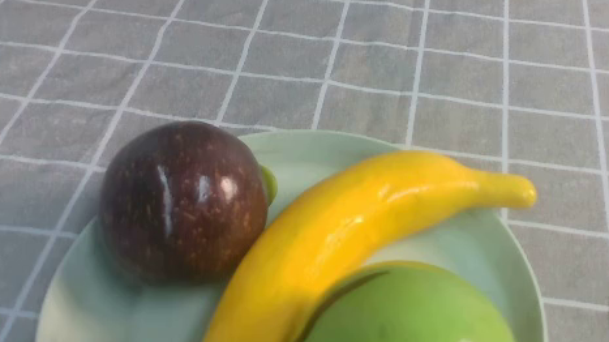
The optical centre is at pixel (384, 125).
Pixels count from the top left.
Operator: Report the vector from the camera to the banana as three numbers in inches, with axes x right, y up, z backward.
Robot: 0.1, -1.2, -13.1
